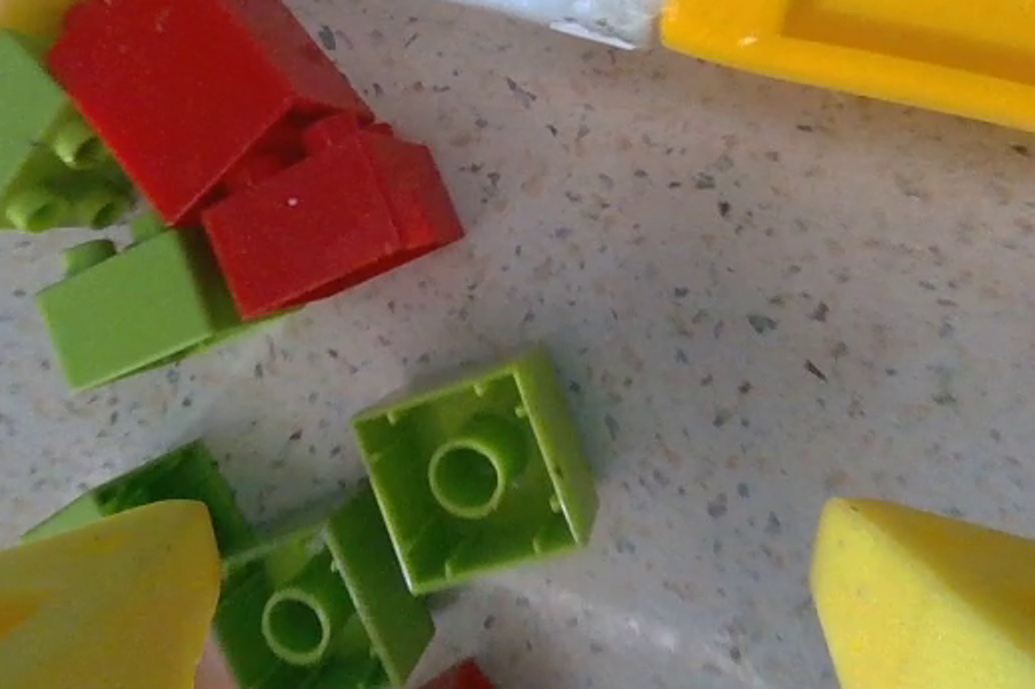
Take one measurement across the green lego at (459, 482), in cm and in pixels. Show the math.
Real size ≈ 3.6 cm
Edge pixels: (381, 511), (578, 439)
Size in the image = √((578 - 381)² + (511 - 439)²) = 210 px
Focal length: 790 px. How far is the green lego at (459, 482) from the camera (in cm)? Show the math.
Depth = focal length · real size / size in the image = 790 · 3.6 / 210 = 13.5 cm
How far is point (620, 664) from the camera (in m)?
0.15
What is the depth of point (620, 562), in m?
0.15
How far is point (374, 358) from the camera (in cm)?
15.5
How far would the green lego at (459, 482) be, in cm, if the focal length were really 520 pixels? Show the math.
Depth = focal length · real size / size in the image = 520 · 3.6 / 210 = 8.9 cm
